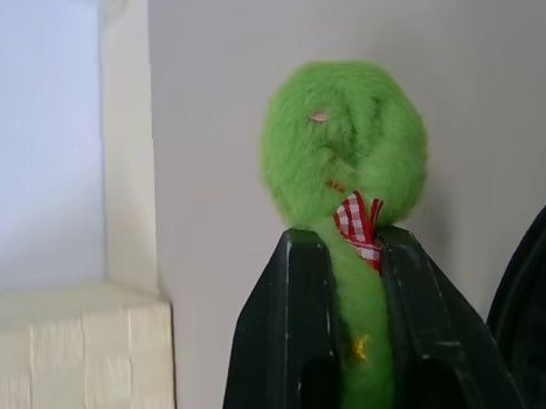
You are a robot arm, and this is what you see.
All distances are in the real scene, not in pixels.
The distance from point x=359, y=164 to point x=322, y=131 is 1.0 centimetres.
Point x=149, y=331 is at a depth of 36.5 centimetres.
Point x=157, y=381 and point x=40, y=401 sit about 8.1 centimetres from each other.
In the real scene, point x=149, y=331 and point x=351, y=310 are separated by 32.4 centimetres, point to point.
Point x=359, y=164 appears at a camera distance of 9.6 centimetres.
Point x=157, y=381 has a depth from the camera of 36.9 centimetres.
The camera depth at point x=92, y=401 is 34.4 centimetres.
